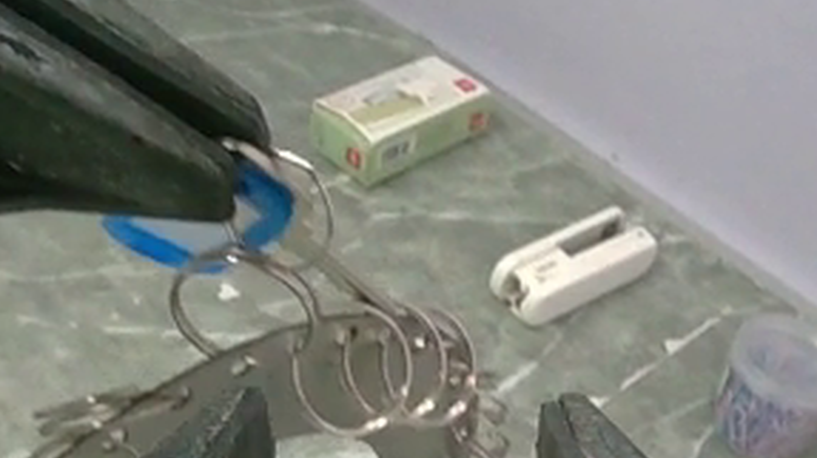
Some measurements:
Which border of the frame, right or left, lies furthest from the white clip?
Left

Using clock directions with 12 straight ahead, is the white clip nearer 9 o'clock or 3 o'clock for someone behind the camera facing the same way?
3 o'clock

